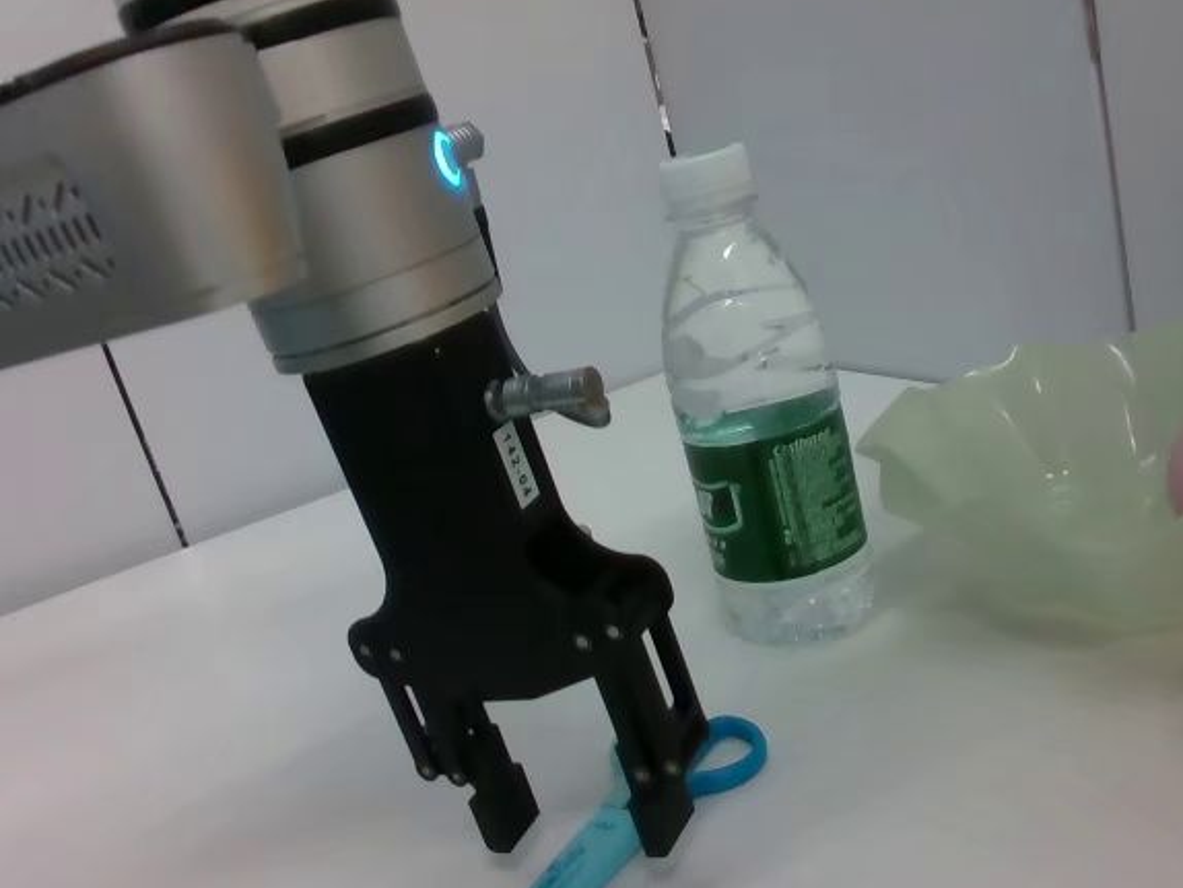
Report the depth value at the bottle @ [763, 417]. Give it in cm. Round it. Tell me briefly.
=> The bottle @ [763, 417] appears at a camera distance of 43 cm.
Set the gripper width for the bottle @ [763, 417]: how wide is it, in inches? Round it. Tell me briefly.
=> A grasp on the bottle @ [763, 417] requires a jaw opening of about 2 in.
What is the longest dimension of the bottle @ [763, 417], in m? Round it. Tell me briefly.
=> The physical length of the bottle @ [763, 417] comes to roughly 0.17 m.
